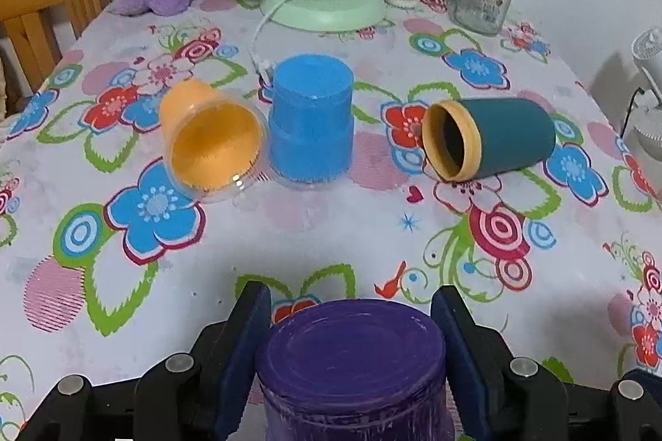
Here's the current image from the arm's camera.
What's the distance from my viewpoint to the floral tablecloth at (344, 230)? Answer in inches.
10.5 inches

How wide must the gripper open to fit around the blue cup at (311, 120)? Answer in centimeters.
5.8 centimeters

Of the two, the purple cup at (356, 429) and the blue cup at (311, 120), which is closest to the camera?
the purple cup

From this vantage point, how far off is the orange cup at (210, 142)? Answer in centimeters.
29.2 centimeters

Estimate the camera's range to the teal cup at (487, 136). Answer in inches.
10.6 inches

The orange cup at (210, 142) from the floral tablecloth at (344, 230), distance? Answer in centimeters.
12.9 centimeters

